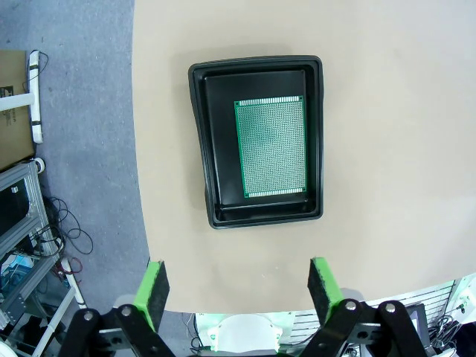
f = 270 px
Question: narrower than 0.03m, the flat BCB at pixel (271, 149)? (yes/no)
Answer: No

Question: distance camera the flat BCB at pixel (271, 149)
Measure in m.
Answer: 0.314m

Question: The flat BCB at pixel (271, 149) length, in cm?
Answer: 11.8cm

